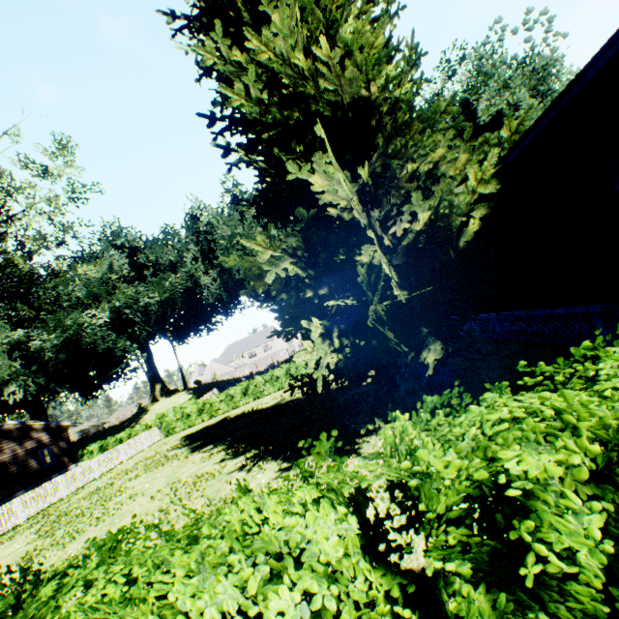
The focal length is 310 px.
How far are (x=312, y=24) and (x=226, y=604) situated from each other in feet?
34.6

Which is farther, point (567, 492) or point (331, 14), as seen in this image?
point (331, 14)

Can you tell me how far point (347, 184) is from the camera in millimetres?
6672

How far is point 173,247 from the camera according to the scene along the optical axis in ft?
183

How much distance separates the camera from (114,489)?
15.2 meters

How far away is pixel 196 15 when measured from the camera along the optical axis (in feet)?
34.4

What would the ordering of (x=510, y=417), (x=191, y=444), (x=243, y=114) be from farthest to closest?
(x=191, y=444)
(x=243, y=114)
(x=510, y=417)

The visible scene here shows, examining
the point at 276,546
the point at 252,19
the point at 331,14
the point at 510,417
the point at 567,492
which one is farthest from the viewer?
the point at 252,19

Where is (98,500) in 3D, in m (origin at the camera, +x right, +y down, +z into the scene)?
(-9.77, 8.83, 14.31)

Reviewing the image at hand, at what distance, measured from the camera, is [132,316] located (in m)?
40.2

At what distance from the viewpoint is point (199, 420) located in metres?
28.1

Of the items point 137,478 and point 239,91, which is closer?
point 239,91

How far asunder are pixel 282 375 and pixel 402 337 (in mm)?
20597

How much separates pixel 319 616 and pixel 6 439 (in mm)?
35785

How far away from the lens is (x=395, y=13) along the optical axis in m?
8.81

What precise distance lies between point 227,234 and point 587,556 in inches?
1507

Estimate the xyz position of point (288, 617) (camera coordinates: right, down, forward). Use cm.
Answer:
(-8, 125, 125)

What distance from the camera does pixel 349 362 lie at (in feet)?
23.7

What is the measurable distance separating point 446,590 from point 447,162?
8.40m

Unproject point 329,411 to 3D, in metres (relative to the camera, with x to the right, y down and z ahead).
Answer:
(0.79, 4.05, 12.30)

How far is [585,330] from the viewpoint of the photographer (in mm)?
7512

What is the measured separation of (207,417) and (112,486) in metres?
11.7

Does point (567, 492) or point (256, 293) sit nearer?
point (567, 492)
